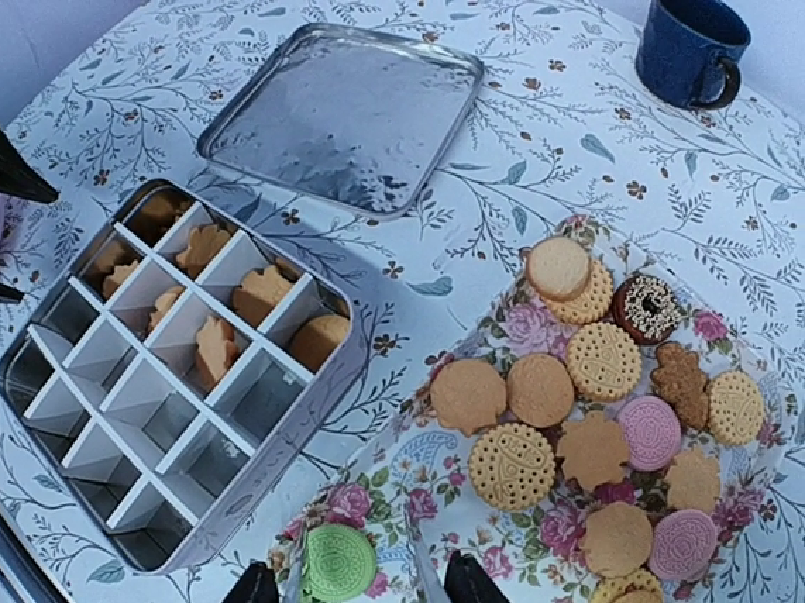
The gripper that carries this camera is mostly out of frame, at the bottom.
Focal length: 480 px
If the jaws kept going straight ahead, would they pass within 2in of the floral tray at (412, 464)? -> no
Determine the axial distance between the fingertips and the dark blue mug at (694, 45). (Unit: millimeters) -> approximately 263mm
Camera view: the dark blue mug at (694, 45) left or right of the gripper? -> right
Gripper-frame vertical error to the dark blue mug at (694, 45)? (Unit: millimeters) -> up: 178mm
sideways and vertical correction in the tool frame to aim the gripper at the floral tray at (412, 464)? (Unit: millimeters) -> right: 31mm / down: 87mm
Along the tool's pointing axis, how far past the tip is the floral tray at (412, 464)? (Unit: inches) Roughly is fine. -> approximately 6in
